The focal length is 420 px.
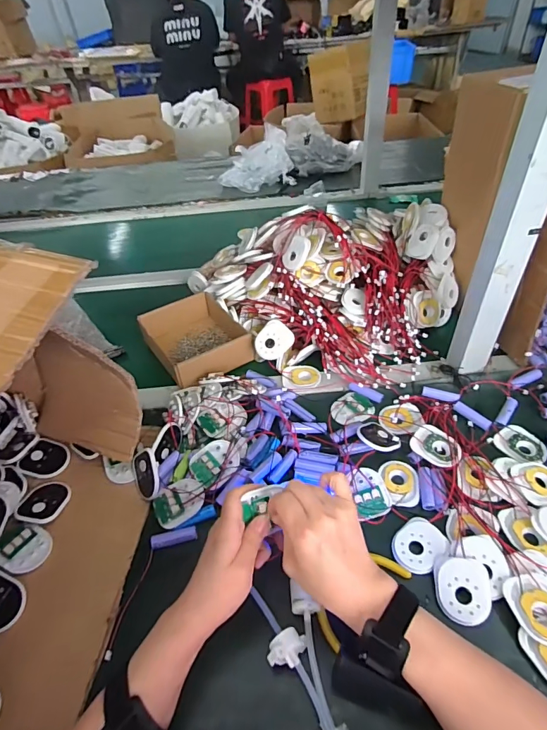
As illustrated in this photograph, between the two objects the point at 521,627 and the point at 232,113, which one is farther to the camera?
the point at 232,113

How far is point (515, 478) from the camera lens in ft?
1.575

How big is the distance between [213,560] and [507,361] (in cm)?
51.9

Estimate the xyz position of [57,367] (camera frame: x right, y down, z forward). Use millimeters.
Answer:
(-274, 3, 530)

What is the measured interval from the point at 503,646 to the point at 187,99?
9.429 ft

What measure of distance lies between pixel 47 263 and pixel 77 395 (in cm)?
20.7

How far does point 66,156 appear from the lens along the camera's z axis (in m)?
1.897

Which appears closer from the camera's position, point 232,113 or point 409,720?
point 409,720

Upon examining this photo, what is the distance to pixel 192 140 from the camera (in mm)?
2304

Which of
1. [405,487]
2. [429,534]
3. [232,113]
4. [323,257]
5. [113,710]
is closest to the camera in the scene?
[113,710]

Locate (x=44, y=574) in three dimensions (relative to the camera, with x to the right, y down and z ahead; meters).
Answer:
(-0.240, 0.220, 0.439)

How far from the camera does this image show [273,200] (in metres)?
1.130

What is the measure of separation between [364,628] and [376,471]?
201 millimetres

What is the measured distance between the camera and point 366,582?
34.1cm

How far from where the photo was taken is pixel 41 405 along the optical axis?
571mm

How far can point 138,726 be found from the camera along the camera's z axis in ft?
1.012

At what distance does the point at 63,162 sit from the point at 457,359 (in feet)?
6.571

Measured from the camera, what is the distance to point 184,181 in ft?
4.178

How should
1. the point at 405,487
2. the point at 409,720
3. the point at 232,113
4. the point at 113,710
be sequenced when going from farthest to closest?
the point at 232,113
the point at 405,487
the point at 409,720
the point at 113,710

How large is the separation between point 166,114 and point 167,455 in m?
2.571

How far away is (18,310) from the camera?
0.323 m

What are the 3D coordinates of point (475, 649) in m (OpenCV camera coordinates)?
(0.152, 0.214, 0.315)

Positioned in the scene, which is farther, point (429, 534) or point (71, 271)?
point (429, 534)
